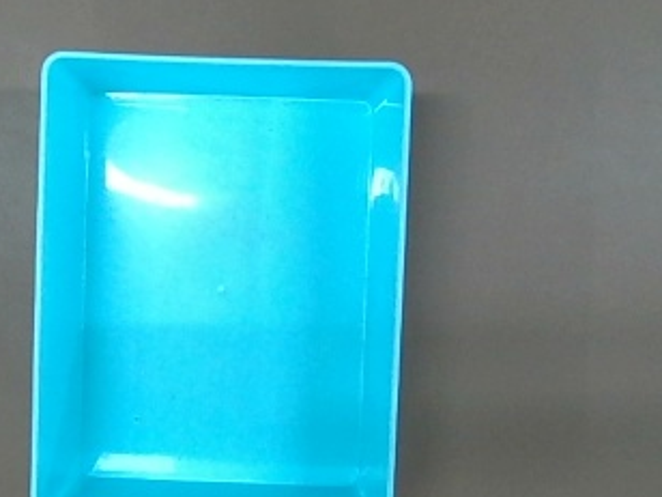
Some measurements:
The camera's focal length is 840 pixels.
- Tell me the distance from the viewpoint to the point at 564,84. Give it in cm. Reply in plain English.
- The point at 564,84 appears at a camera distance of 66 cm.
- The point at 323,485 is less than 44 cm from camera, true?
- no
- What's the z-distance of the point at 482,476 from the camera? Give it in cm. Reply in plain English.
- The distance from the camera to the point at 482,476 comes out to 66 cm.
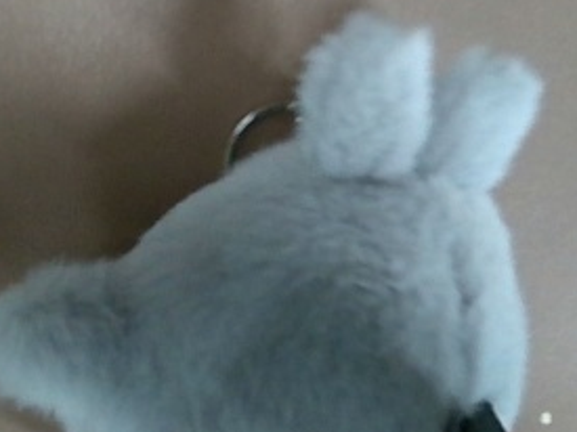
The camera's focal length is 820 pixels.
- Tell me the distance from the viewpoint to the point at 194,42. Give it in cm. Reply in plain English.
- The point at 194,42 appears at a camera distance of 15 cm.
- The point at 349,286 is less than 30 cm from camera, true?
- yes
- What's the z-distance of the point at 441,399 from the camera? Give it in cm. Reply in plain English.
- The distance from the camera to the point at 441,399 comes out to 14 cm.
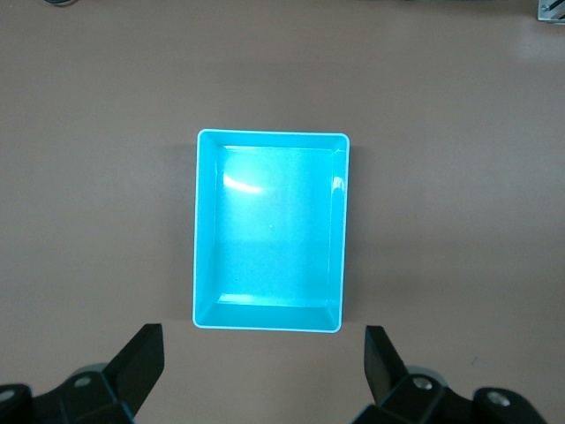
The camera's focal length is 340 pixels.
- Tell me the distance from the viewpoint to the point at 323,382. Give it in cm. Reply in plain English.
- The point at 323,382 appears at a camera distance of 66 cm.
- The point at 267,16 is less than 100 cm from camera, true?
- yes
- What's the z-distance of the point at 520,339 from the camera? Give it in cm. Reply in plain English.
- The distance from the camera to the point at 520,339 comes out to 66 cm.
